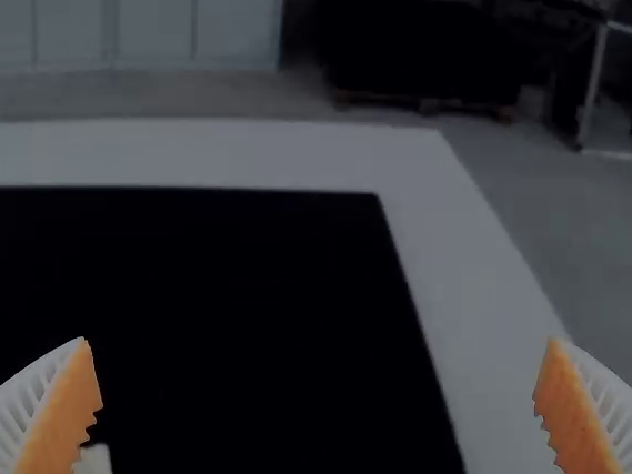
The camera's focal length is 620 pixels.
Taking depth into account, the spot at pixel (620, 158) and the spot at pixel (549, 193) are 0.90m apart.
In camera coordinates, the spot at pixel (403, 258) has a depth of 0.74m.
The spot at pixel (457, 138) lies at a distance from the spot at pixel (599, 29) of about 1.01m.
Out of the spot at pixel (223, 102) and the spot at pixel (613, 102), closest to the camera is the spot at pixel (223, 102).
